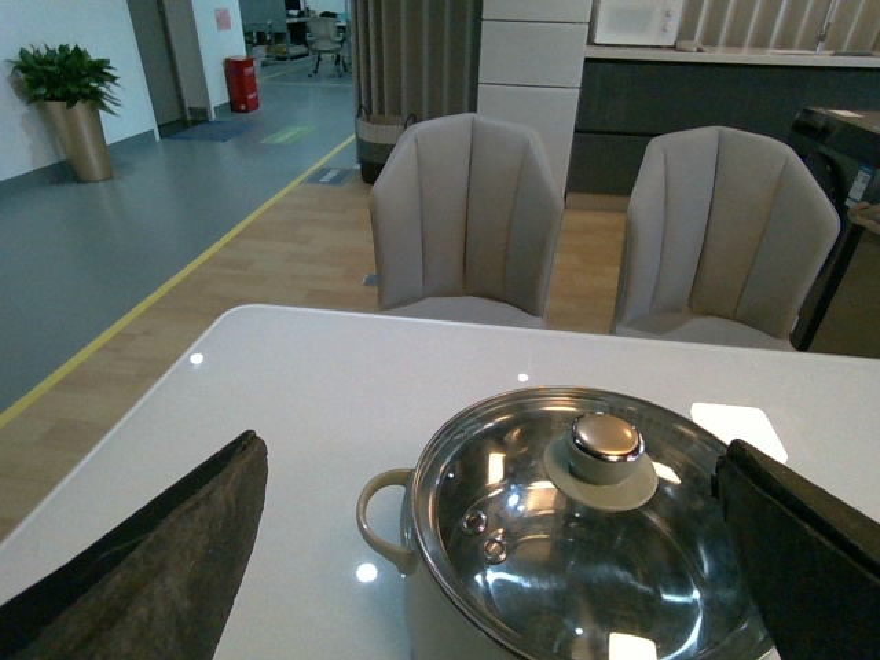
Prompt: You're trying to reach the pot @ (594, 501). Move left or right? Reply in plain English.
Response: My answer: right.

Prompt: Estimate depth: the pot @ (594, 501). No need to be exact. Reply in plain English.
Response: It's roughly 319 mm from the lens.

